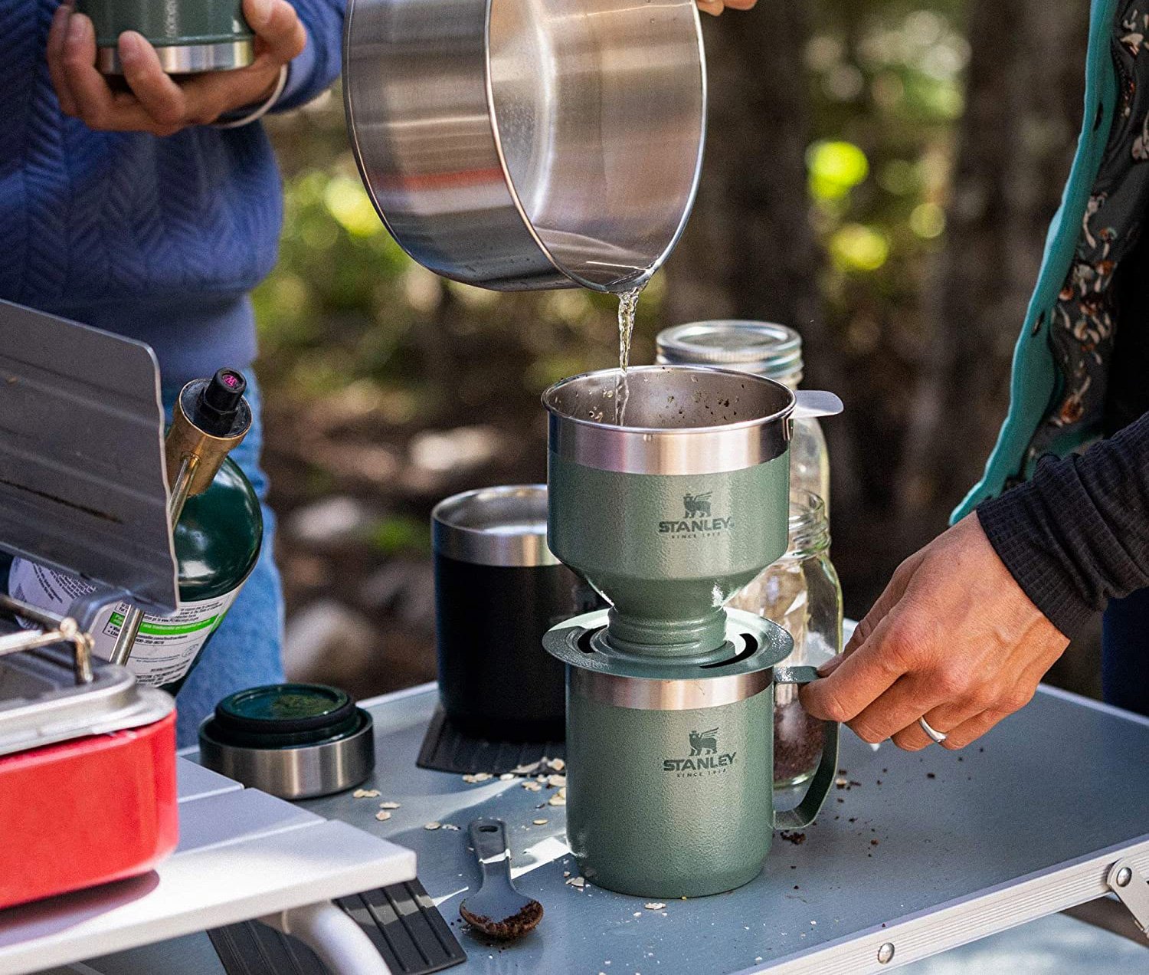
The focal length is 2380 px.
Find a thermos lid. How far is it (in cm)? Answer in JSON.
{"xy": [289, 740], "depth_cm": 107.4}
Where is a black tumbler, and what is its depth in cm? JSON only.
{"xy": [502, 613], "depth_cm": 112.1}
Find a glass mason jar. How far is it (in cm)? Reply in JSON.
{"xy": [808, 625], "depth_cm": 112.7}
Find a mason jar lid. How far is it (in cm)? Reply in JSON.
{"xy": [735, 347], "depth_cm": 116.1}
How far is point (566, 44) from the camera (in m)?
1.074
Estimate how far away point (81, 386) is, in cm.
87.0
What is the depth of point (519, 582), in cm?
111.7
